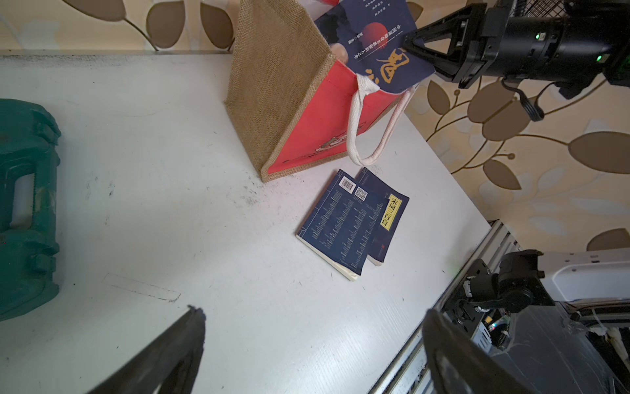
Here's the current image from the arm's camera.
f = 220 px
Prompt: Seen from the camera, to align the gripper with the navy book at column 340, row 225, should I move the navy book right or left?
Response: Left.

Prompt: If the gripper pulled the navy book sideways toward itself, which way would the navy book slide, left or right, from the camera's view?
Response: Left.

